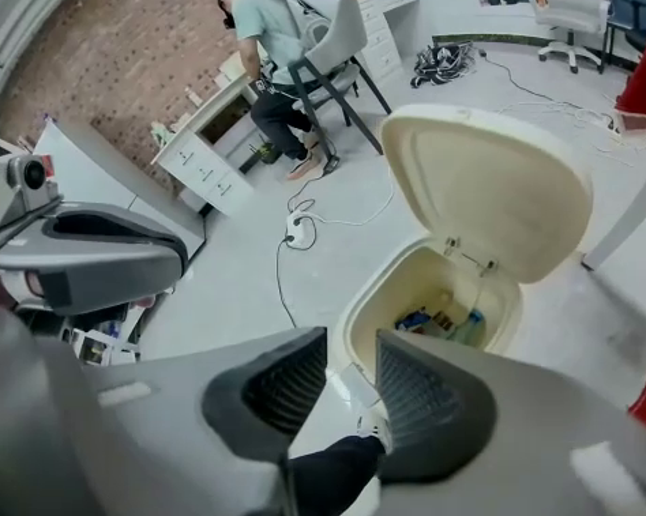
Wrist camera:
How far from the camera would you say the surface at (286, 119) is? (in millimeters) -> 1134 mm
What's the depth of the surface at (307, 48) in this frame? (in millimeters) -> 680 mm
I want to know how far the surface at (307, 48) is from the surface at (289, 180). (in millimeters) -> 858 mm
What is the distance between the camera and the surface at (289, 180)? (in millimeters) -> 1416 mm
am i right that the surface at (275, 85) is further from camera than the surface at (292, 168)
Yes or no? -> no
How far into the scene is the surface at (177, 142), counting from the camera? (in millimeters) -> 1157 mm
